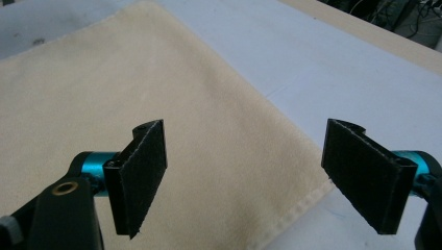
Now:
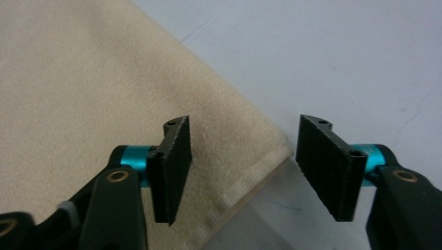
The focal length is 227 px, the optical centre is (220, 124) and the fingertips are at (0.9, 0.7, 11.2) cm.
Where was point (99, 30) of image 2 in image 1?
[212, 84]
